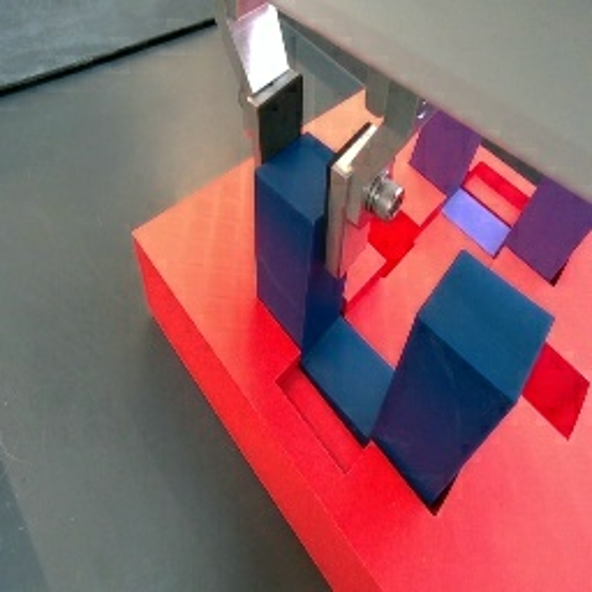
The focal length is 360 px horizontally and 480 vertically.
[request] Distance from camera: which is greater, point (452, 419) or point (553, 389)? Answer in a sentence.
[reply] When point (452, 419) and point (553, 389) are compared by camera distance, the farther is point (553, 389).
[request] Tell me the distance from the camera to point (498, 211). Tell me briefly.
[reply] Point (498, 211) has a depth from the camera of 248 mm.
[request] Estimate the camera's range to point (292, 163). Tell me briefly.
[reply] The camera is separated from point (292, 163) by 144 mm.
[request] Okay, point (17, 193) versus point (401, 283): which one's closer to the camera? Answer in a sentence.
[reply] Out of point (17, 193) and point (401, 283), closest to the camera is point (401, 283).
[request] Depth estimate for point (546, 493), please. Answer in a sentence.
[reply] In this image, the depth of point (546, 493) is roughly 148 mm.
